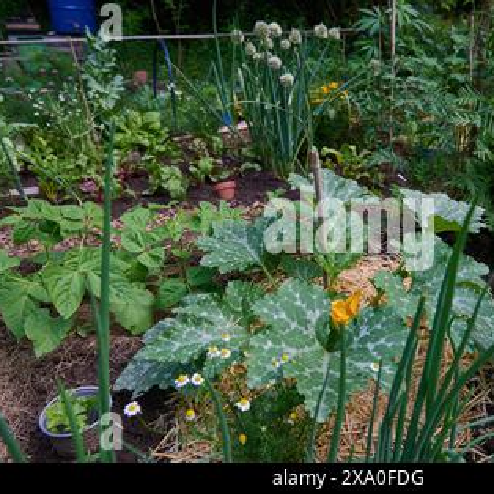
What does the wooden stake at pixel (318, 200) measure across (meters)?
0.02 metres
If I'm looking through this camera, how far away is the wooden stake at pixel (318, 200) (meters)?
2.45 metres
